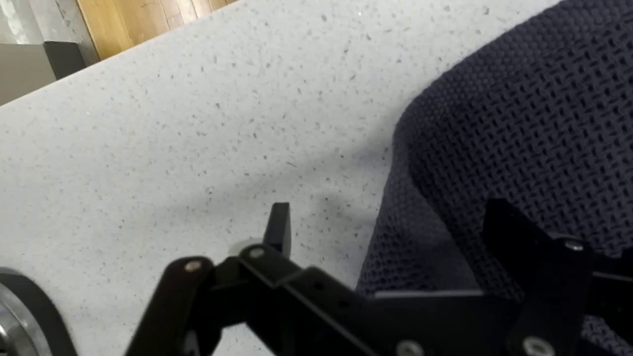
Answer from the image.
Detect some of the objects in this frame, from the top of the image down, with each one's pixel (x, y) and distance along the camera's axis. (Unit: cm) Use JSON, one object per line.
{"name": "dark blue woven towel", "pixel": [539, 118], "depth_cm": 15.2}
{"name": "round black metallic object", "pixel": [30, 325], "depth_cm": 30.3}

